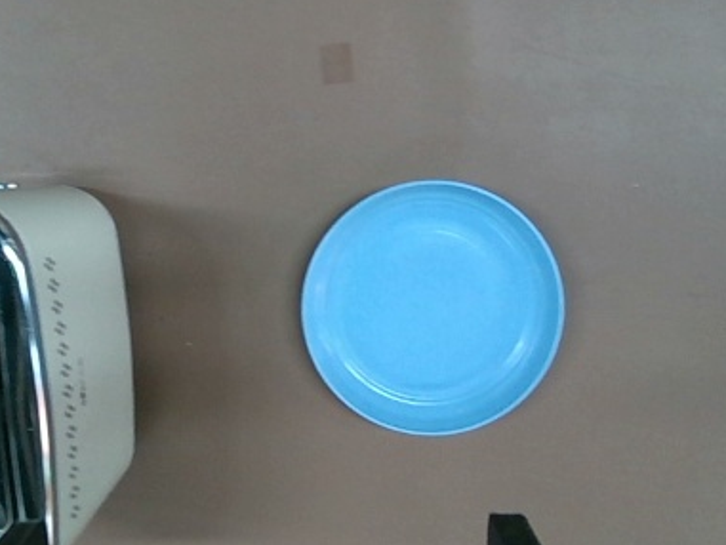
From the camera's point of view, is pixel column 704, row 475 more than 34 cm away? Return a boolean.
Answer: true
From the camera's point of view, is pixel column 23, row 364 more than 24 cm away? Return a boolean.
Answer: true
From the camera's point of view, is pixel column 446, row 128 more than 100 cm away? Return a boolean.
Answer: false
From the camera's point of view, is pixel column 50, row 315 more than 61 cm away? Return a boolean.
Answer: false
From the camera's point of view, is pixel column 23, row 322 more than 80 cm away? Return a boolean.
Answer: false
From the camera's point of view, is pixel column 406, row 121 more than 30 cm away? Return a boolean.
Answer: true
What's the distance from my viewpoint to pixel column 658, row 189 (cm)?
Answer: approx. 58.1 cm
